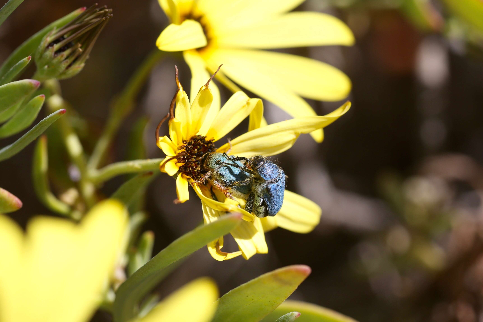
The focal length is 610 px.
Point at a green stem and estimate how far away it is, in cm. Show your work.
Location: (123, 107)
Edges: (88, 168), (156, 49)
Size in the image = √((156 - 88)² + (168 - 49)²) = 137 px
True size ≈ 2.7 cm
Distance = focal length × true size / size in the image = 610 × 2.7 / 137 = 12.0 cm
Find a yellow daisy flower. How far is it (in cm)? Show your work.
Location: (256, 141)
Edges: (176, 69), (295, 231)
Size in the image = √((295 - 176)² + (231 - 69)²) = 201 px
True size ≈ 3.3 cm
Distance = focal length × true size / size in the image = 610 × 3.3 / 201 = 10.0 cm
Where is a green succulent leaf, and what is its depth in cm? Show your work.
Location: (44, 181)
Edges: (38, 139), (57, 212)
Size in the image = √((57 - 38)² + (212 - 139)²) = 75 px
True size ≈ 1.4 cm
Distance = focal length × true size / size in the image = 610 × 1.4 / 75 = 11.4 cm
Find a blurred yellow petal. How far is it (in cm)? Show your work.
Location: (284, 76)
Edges: (210, 59), (349, 90)
Size in the image = √((349 - 210)² + (90 - 59)²) = 142 px
True size ≈ 2.8 cm
Distance = focal length × true size / size in the image = 610 × 2.8 / 142 = 12.0 cm
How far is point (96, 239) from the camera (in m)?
0.077
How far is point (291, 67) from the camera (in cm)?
12.2
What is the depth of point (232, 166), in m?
0.100
